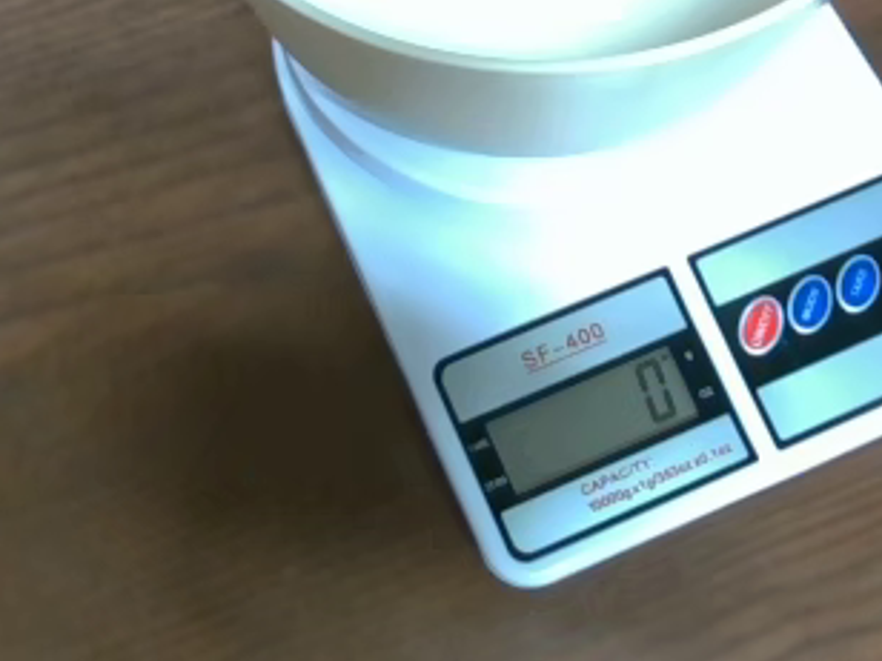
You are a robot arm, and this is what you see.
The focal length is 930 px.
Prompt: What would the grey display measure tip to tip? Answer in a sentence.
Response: I'd say 5.1 centimetres.

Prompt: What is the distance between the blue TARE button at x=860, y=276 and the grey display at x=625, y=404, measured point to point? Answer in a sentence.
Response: I get 7.2 centimetres.

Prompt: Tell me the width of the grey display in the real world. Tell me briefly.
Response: Best guess: 1.9 centimetres.

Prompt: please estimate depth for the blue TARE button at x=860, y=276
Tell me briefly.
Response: 24.3 centimetres or so.

